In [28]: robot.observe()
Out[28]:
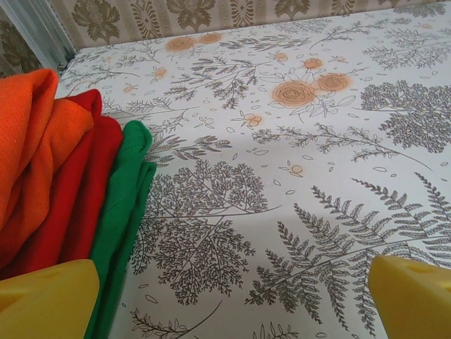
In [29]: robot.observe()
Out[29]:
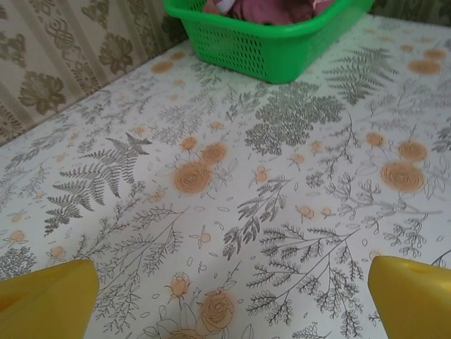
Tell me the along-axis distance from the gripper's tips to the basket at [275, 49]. 0.306 m
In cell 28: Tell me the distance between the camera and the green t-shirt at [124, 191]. 0.184 m
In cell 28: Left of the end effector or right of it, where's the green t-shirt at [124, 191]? Left
